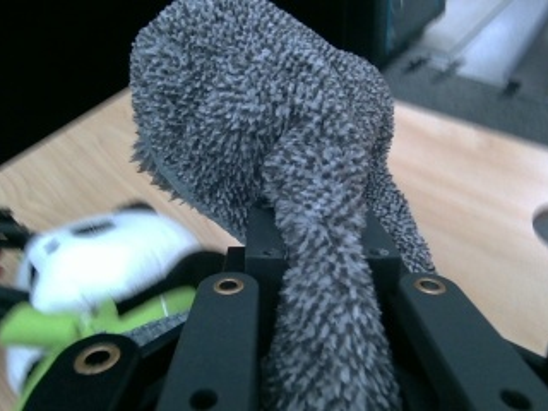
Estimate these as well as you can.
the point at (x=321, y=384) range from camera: 62mm
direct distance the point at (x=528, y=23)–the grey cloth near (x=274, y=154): 2166mm
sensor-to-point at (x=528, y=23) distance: 1704mm
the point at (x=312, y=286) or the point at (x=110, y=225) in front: the point at (x=312, y=286)
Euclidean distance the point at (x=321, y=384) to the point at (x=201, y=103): 71mm
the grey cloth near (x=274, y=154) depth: 89mm
